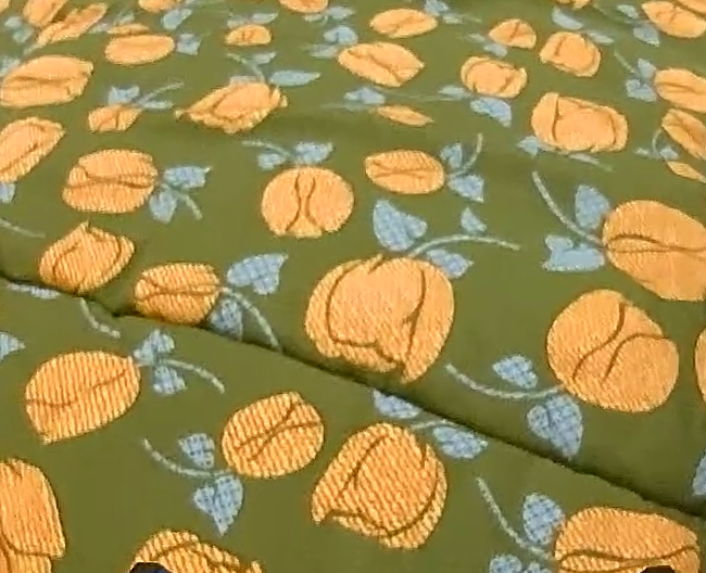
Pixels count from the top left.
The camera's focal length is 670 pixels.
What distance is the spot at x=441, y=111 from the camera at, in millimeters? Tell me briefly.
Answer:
Approximately 295 millimetres.
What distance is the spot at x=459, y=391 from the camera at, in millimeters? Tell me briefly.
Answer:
Approximately 192 millimetres.
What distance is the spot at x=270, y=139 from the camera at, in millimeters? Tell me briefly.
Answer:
Approximately 274 millimetres.
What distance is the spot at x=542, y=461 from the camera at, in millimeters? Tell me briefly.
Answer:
Approximately 176 millimetres.
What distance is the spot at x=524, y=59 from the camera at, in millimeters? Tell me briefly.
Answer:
Approximately 336 millimetres.
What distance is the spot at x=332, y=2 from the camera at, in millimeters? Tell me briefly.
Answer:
Approximately 376 millimetres.
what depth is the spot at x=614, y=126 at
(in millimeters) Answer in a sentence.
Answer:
The camera is 299 millimetres from the spot at x=614, y=126.
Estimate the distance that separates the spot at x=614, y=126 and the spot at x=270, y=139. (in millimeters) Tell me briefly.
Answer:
Estimated: 159 millimetres.
